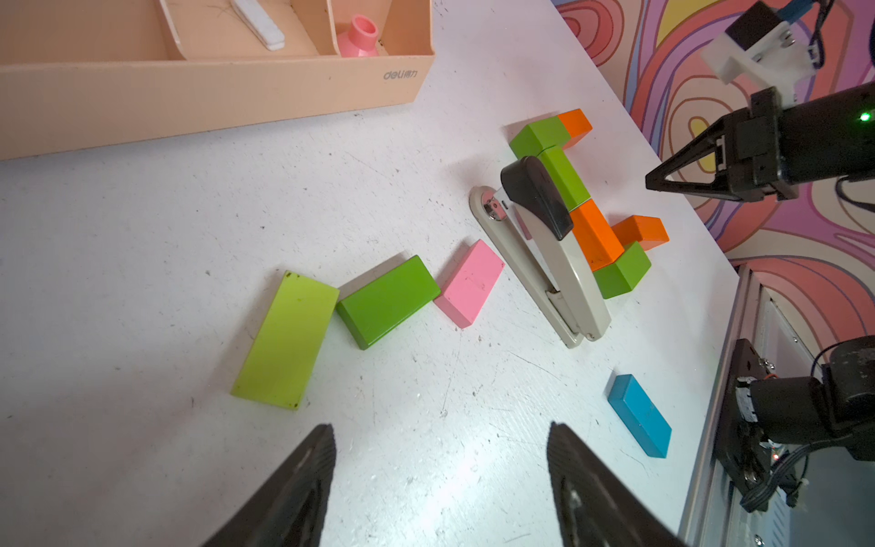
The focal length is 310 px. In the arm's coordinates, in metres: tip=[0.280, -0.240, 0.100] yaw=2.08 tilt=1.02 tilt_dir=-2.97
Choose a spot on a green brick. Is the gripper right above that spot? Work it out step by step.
Green brick: at (393, 297)
Where the gripper would land: (363, 437)
Offset right in the image ≈ 0.006 m
Offset up in the image ≈ 0.070 m
Image right, in the arm's axes = (cos(yaw), sin(yaw)) = (cos(2.08), sin(2.08)) = (-0.487, 0.873)
Image up, in the arm's axes = (-sin(yaw), cos(yaw)) = (-0.873, -0.487)
Move = offset right × image right + offset up × image up = 0.006 × (-0.487, 0.873) + 0.070 × (-0.873, -0.487) = (-0.064, -0.029) m
Goal = tip + move = (0.280, -0.240) + (-0.064, -0.029) = (0.216, -0.269) m
Length of the move = √((-0.064)² + (-0.029)²) = 0.070 m
Lined up (within 0.02 m)? 0.070 ≥ 0.02, so no
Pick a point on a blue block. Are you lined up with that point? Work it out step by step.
Blue block: at (636, 411)
Where the gripper would land: (363, 437)
Offset right in the image ≈ 0.219 m
Offset up in the image ≈ 0.016 m
Image right, in the arm's axes = (cos(yaw), sin(yaw)) = (cos(2.08), sin(2.08)) = (-0.487, 0.873)
Image up, in the arm's axes = (-sin(yaw), cos(yaw)) = (-0.873, -0.487)
Move = offset right × image right + offset up × image up = 0.219 × (-0.487, 0.873) + 0.016 × (-0.873, -0.487) = (-0.121, 0.183) m
Goal = tip + move = (0.280, -0.240) + (-0.121, 0.183) = (0.159, -0.057) m
Length of the move = √((-0.121)² + 0.183²) = 0.219 m
Lined up (within 0.02 m)? 0.219 ≥ 0.02, so no
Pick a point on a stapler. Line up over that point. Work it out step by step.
Stapler: at (521, 213)
Where the gripper would land: (363, 437)
Offset right in the image ≈ 0.094 m
Offset up in the image ≈ 0.141 m
Image right, in the arm's axes = (cos(yaw), sin(yaw)) = (cos(2.08), sin(2.08)) = (-0.487, 0.873)
Image up, in the arm's axes = (-sin(yaw), cos(yaw)) = (-0.873, -0.487)
Move = offset right × image right + offset up × image up = 0.094 × (-0.487, 0.873) + 0.141 × (-0.873, -0.487) = (-0.169, 0.013) m
Goal = tip + move = (0.280, -0.240) + (-0.169, 0.013) = (0.111, -0.227) m
Length of the move = √((-0.169)² + 0.013²) = 0.169 m
Already lined up (within 0.02 m)? 0.169 ≥ 0.02, so no
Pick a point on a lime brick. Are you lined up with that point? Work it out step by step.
Lime brick: at (545, 133)
Where the gripper would land: (363, 437)
Offset right in the image ≈ 0.146 m
Offset up in the image ≈ 0.253 m
Image right, in the arm's axes = (cos(yaw), sin(yaw)) = (cos(2.08), sin(2.08)) = (-0.487, 0.873)
Image up, in the arm's axes = (-sin(yaw), cos(yaw)) = (-0.873, -0.487)
Move = offset right × image right + offset up × image up = 0.146 × (-0.487, 0.873) + 0.253 × (-0.873, -0.487) = (-0.292, 0.004) m
Goal = tip + move = (0.280, -0.240) + (-0.292, 0.004) = (-0.012, -0.236) m
Length of the move = √((-0.292)² + 0.004²) = 0.292 m
Lined up (within 0.02 m)? 0.292 ≥ 0.02, so no
